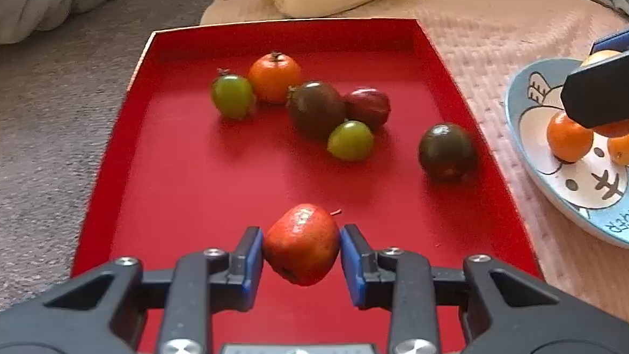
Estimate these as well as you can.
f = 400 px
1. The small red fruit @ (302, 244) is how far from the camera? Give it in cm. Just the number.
13.8
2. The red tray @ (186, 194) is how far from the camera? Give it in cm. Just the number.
24.9
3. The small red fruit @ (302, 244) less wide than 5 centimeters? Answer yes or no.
Yes.
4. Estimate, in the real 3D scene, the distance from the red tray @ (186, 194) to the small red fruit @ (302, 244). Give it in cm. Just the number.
13.3
